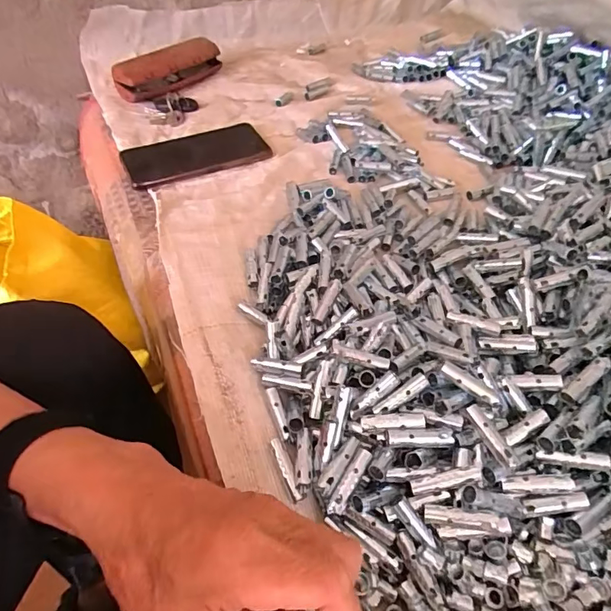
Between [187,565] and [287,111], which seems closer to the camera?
[187,565]

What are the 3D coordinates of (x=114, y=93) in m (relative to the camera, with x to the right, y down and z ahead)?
(-0.267, -0.296, 0.637)

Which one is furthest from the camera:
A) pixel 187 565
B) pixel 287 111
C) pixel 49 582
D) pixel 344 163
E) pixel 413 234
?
pixel 49 582

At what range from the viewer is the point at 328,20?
80.0cm

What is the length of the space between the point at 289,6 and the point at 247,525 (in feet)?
2.64

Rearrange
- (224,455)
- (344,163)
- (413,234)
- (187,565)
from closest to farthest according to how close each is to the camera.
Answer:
1. (187,565)
2. (224,455)
3. (413,234)
4. (344,163)

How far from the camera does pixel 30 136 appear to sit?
71.3 centimetres

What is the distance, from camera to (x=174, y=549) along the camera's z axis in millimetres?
193

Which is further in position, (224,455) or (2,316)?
(2,316)

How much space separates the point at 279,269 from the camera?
0.39 meters

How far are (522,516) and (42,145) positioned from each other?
2.657 feet

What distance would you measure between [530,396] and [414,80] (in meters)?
0.53

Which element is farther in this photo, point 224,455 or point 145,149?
point 145,149

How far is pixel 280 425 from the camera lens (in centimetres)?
31.4

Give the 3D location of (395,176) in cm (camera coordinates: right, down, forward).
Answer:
(10.2, -14.6, 51.8)

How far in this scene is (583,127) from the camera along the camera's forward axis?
549mm

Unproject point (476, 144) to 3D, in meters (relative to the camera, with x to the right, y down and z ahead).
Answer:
(0.213, -0.200, 0.567)

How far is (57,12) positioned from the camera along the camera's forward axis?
2.029 ft

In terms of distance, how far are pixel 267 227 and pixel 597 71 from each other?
0.50 m

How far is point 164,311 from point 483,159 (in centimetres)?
41.1

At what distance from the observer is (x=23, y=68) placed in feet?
2.12

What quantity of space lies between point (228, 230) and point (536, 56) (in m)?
0.54

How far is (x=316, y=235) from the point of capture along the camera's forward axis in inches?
16.90
